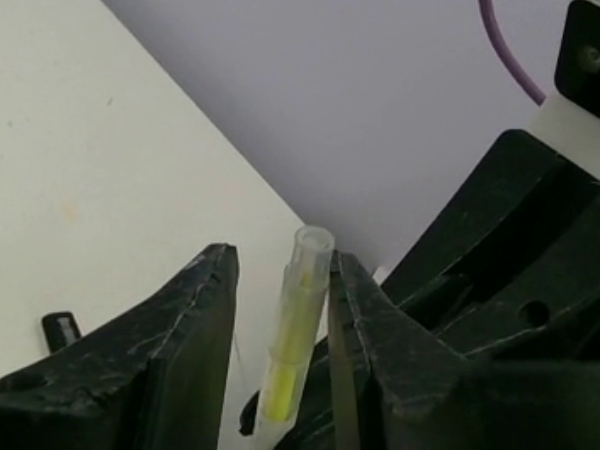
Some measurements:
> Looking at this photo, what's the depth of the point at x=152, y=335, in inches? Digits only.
3.7
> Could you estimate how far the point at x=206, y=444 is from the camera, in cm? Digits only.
11.8
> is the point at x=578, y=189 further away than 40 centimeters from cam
No
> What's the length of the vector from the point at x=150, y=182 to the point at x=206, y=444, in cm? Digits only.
55.3
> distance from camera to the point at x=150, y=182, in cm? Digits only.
65.0
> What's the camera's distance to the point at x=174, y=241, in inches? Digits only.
24.6
